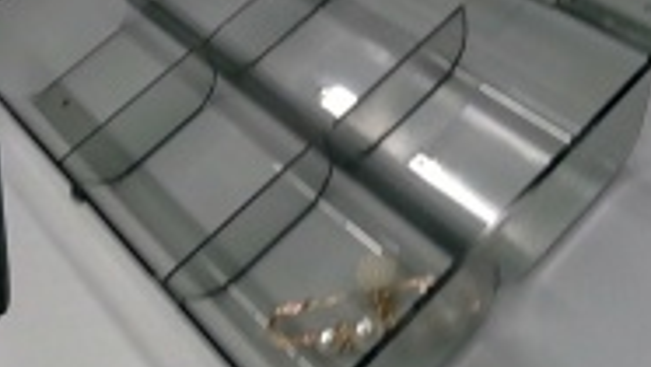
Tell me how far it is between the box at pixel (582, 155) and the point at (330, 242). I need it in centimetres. Estimated: 7.7cm.
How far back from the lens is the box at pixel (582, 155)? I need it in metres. Roughly 0.184m.
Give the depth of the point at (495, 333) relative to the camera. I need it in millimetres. That's 204mm.
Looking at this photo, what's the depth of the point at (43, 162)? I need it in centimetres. Roughly 26.8cm from the viewpoint.
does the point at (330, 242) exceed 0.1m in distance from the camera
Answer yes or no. yes
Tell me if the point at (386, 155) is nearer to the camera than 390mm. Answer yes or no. yes
